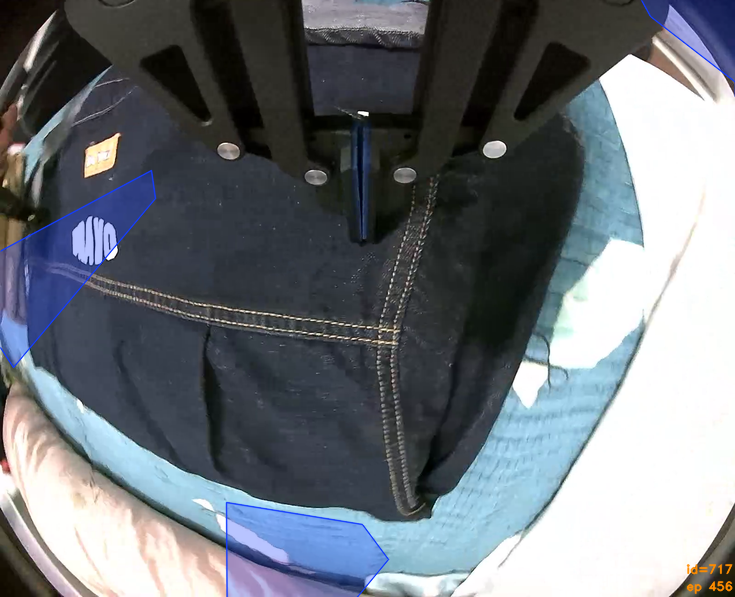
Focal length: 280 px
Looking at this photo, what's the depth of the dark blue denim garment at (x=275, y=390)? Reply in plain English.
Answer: 0.132 m from the camera.
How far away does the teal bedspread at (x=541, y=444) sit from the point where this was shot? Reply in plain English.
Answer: About 0.151 m from the camera.
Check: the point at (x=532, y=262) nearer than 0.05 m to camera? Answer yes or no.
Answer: No.
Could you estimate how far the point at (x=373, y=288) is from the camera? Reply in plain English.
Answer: Looks like 0.120 m.
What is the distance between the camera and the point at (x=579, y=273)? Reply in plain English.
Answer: About 0.123 m.
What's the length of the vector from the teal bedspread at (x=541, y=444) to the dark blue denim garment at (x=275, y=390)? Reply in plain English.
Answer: Estimated: 0.180 m.
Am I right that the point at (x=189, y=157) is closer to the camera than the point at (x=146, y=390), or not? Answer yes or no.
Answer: Yes.
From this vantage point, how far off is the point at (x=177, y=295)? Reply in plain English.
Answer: The point at (x=177, y=295) sits about 0.129 m away.
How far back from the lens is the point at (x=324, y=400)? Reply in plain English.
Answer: Its depth is about 0.132 m.
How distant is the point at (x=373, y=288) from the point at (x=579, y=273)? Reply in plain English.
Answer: 0.114 m
